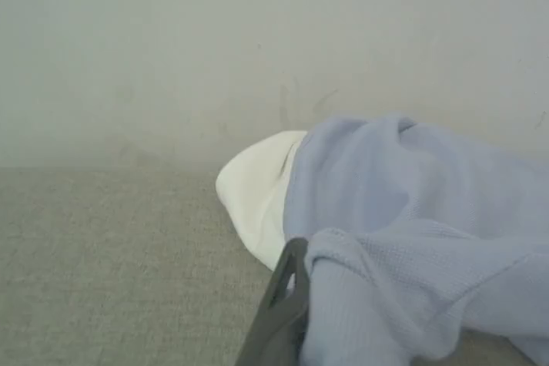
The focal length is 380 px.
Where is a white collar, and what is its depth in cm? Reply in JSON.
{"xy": [254, 190], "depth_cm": 21.9}
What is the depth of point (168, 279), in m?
0.199
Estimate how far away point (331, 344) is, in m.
0.070
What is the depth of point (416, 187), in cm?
21.3
